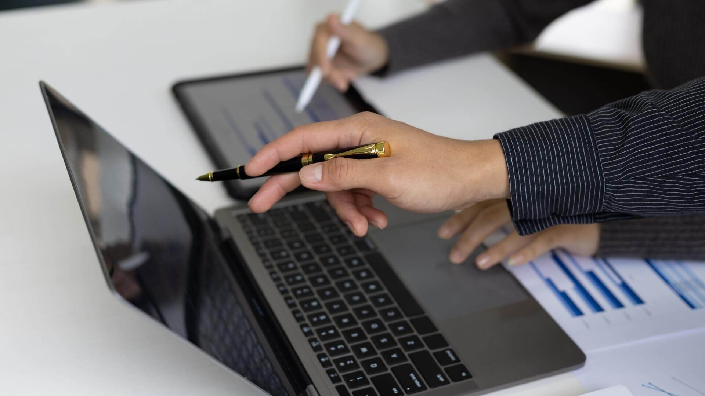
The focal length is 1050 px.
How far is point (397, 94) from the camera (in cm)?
110.7
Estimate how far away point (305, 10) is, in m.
1.273
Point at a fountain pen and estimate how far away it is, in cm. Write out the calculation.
Location: (302, 161)
Edges: (197, 179), (389, 147)
Span in pixels = √((389 − 197)² + (179 − 147)²) = 195 px
Actual span ≈ 14.2 cm
Distance = focal length × actual span / span in pixels = 1050 × 14.2 / 195 = 76.5 cm
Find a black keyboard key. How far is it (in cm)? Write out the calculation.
Location: (394, 285)
Edges: (371, 254), (416, 314)
Span in pixels = √((416 − 371)² + (314 − 254)²) = 75 px
Actual span ≈ 5.9 cm
Distance = focal length × actual span / span in pixels = 1050 × 5.9 / 75 = 82.6 cm
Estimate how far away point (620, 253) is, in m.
0.880
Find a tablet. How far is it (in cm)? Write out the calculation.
Location: (256, 113)
Edges: (191, 125), (359, 95)
Span in pixels = √((359 − 191)² + (125 − 95)²) = 171 px
Actual span ≈ 16.7 cm
Distance = focal length × actual span / span in pixels = 1050 × 16.7 / 171 = 102.5 cm
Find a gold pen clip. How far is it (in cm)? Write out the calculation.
Location: (364, 150)
Edges: (323, 156), (389, 147)
Span in pixels = √((389 − 323)² + (156 − 147)²) = 67 px
Actual span ≈ 4.8 cm
Distance = focal length × actual span / span in pixels = 1050 × 4.8 / 67 = 75.2 cm
